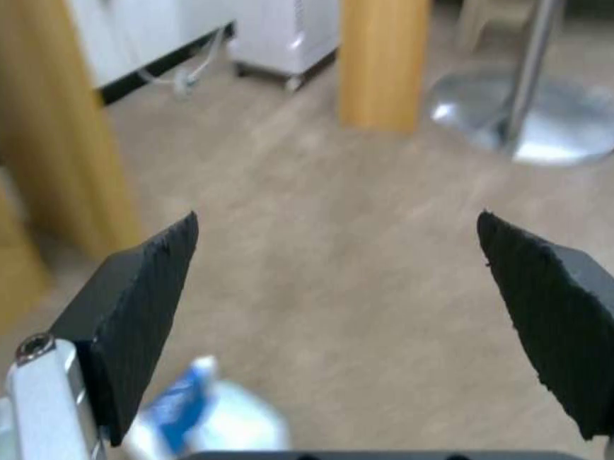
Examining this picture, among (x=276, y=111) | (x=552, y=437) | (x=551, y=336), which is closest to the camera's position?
(x=551, y=336)

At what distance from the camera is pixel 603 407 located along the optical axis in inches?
2.92

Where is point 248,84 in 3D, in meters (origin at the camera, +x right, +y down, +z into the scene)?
(-0.225, -0.424, 1.326)

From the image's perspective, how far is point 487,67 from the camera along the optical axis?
4.521ft

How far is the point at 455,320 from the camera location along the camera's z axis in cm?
60.8

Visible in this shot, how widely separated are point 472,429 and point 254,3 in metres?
1.16

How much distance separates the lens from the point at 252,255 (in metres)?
0.73

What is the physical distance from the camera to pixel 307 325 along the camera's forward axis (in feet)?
2.01

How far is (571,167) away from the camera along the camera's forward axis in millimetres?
892

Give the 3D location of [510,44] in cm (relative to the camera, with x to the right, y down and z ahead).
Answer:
(93.9, -64.2, 155.0)

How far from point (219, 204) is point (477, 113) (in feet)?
2.71

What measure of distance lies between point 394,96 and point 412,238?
39.5 centimetres

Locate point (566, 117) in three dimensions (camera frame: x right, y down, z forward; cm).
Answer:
(80.0, -25.9, 103.0)

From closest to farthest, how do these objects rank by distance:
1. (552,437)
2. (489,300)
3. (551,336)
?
(551,336)
(552,437)
(489,300)

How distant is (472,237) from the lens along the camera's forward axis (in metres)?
0.74

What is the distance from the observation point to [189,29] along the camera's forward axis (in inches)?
60.30

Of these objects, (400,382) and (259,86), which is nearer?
(400,382)

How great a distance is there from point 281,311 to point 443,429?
0.30 metres

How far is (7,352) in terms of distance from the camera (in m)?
0.60

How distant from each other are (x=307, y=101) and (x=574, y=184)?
0.81 metres

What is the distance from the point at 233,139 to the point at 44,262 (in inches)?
20.88

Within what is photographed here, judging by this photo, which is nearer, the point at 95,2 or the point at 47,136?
the point at 47,136

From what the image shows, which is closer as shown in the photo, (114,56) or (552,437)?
(552,437)
